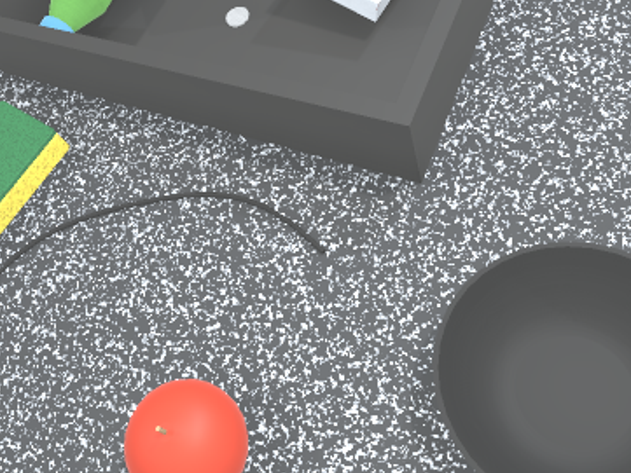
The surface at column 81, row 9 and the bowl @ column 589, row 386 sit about 48 cm from each other.
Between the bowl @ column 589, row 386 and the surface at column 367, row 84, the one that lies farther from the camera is the surface at column 367, row 84.
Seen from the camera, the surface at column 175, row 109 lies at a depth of 58 cm.
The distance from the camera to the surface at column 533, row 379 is 46 cm.
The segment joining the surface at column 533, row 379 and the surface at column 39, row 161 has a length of 39 cm.
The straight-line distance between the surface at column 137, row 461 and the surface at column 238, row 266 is 15 cm.
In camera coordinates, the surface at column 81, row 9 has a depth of 62 cm.
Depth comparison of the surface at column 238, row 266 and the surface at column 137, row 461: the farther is the surface at column 238, row 266.
